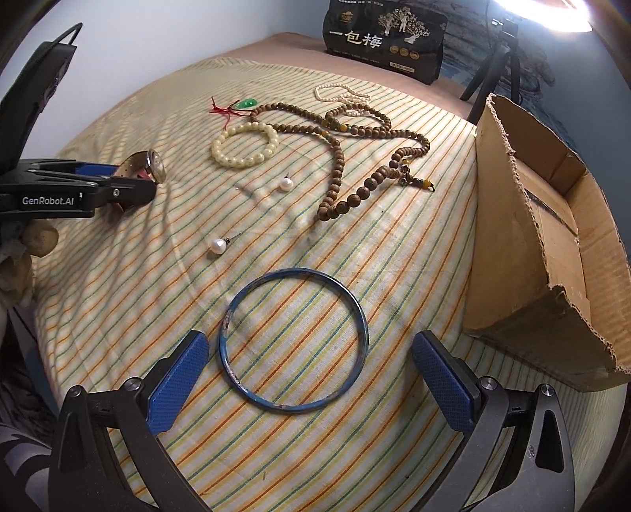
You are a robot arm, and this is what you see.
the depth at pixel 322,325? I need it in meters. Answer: 0.111 m.
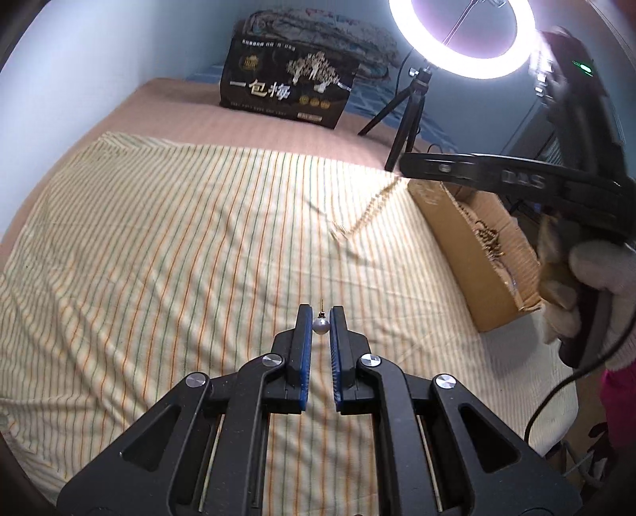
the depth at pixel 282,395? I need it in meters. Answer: 0.065 m.
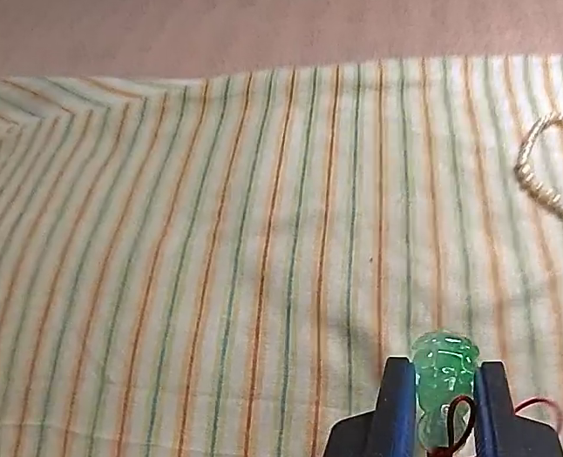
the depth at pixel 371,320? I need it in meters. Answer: 0.153 m.
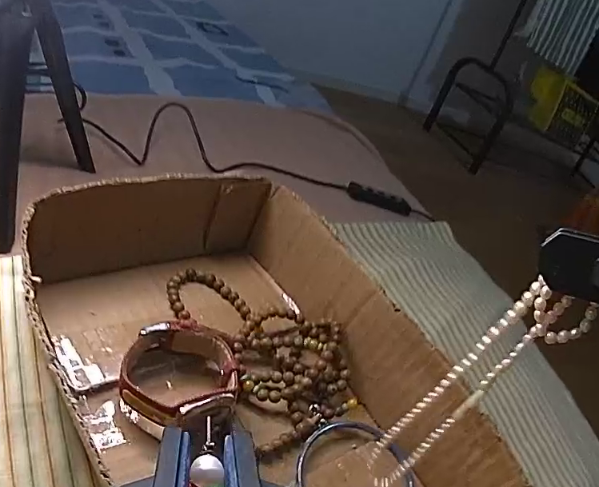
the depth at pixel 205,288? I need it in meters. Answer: 0.301 m.
